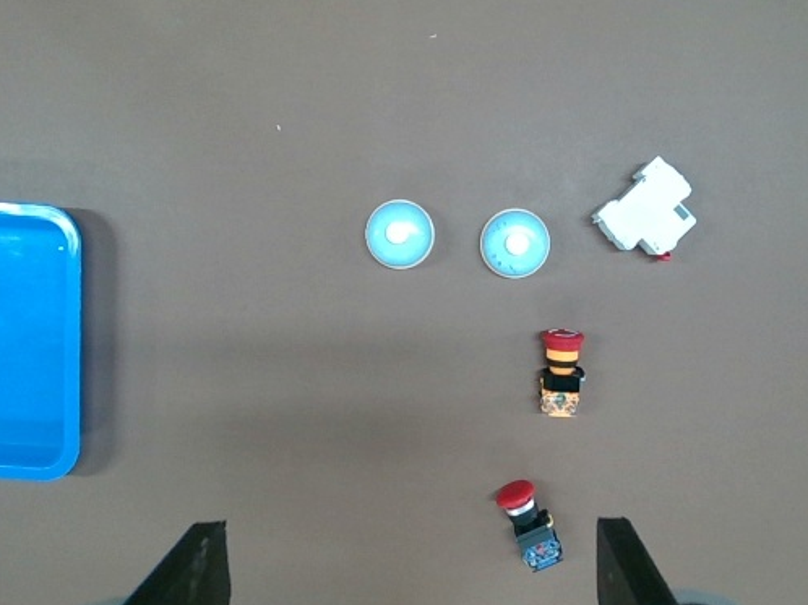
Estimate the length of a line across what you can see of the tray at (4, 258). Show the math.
True size ≈ 26.0 cm
Edge pixels: (5, 203), (5, 477)
Apparent size = 477 − 203 = 274 px
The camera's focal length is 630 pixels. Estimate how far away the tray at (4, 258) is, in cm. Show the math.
Distance = focal length × true size / apparent size = 630 × 26.0 / 274 = 59.8 cm
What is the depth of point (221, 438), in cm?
61.7
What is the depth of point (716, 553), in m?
0.607
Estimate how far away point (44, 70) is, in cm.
59.3
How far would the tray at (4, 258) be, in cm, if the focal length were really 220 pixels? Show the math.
Distance = focal length × true size / apparent size = 220 × 26.0 / 274 = 20.9 cm
